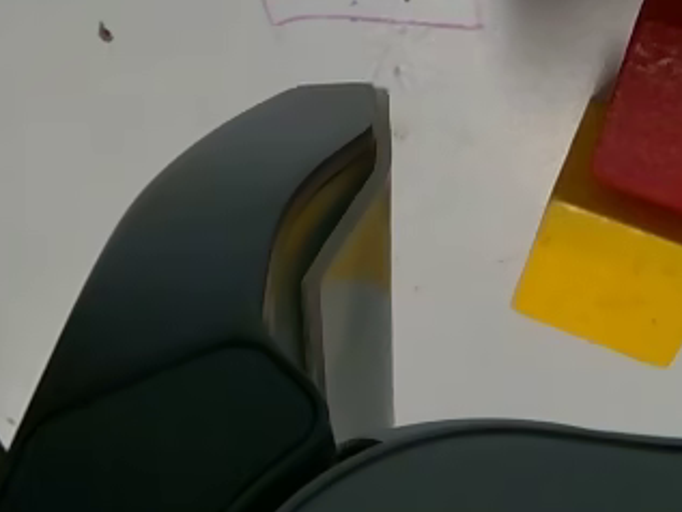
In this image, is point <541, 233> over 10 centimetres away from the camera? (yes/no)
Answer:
Yes
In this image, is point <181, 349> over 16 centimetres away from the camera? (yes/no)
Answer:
No
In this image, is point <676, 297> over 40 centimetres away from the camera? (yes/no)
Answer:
No
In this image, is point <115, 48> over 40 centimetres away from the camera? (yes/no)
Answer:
No
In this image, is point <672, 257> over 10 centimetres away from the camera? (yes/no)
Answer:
Yes
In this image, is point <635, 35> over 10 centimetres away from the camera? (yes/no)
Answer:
Yes
